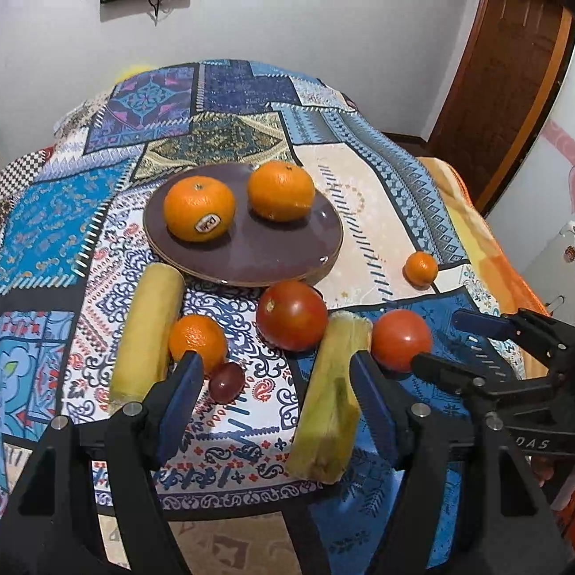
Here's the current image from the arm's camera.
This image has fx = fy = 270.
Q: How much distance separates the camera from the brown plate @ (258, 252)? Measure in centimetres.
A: 24.3 centimetres
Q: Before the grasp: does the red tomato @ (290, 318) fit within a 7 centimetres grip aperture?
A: yep
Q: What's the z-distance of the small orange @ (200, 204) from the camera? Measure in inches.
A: 8.0 inches
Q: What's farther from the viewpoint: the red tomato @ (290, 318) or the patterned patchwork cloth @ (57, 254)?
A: the patterned patchwork cloth
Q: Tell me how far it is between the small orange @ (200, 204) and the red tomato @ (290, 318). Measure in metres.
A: 0.116 metres
